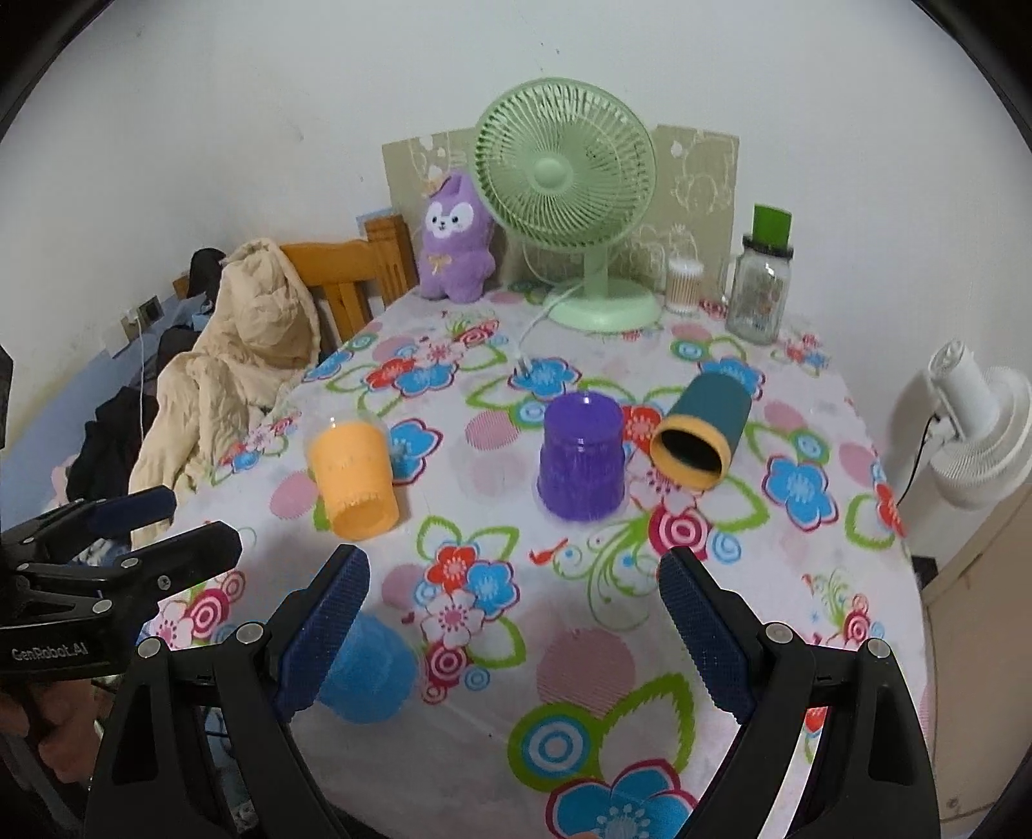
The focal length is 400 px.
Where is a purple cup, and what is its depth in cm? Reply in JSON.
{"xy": [582, 450], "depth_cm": 24.4}
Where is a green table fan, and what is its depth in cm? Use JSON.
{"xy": [564, 161], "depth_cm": 33.1}
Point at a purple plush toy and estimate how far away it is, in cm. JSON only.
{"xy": [456, 260], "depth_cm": 57.0}
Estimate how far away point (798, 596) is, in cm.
21.3
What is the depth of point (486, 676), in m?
0.209
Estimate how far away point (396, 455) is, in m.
0.361
